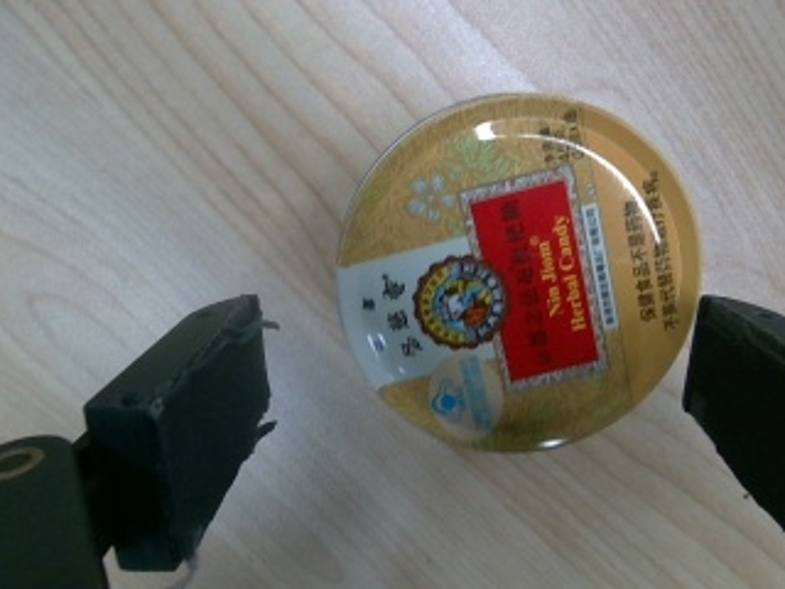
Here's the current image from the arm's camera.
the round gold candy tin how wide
Roughly 6.7 centimetres.

